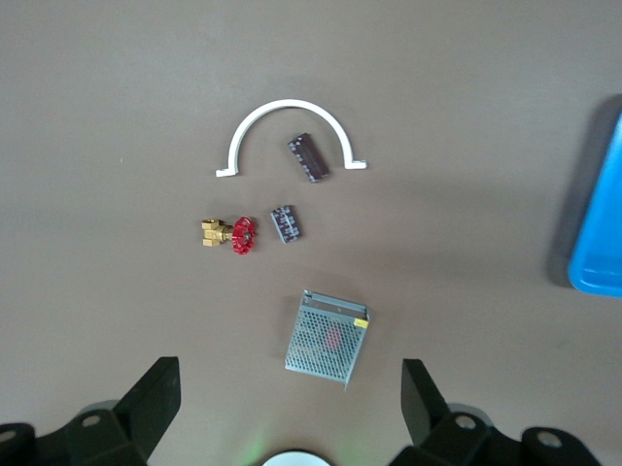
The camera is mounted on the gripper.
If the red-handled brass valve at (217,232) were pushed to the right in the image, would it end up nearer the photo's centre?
yes
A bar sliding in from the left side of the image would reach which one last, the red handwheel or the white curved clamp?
the white curved clamp
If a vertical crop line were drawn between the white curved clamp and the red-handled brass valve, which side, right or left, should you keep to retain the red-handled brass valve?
left
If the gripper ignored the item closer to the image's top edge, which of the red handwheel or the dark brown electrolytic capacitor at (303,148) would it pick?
the red handwheel
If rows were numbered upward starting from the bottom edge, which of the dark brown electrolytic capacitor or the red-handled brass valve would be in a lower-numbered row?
the red-handled brass valve
